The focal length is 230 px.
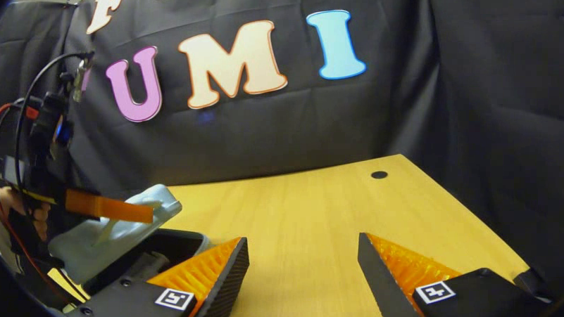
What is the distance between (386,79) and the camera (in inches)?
28.59

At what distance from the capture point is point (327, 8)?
0.655 metres

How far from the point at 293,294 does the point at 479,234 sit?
408 millimetres

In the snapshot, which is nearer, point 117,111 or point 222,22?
point 222,22

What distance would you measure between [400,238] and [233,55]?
2.694 feet

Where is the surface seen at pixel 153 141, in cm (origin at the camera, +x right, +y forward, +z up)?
(-54.9, 84.2, 7.1)

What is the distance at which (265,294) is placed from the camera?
349mm

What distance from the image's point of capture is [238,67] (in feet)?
2.414

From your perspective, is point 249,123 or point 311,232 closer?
point 311,232

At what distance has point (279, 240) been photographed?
0.505 m

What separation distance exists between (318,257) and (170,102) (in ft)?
2.572

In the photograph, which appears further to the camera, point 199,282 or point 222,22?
point 222,22

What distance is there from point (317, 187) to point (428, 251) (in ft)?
1.433

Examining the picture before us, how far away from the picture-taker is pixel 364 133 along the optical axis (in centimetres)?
80.1

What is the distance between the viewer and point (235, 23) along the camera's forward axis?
68.8cm

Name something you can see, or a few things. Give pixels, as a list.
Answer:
- suitcase lid (117, 233)

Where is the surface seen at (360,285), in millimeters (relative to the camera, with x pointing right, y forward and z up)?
(133, 324, -262)

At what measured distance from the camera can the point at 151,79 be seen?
71.8cm
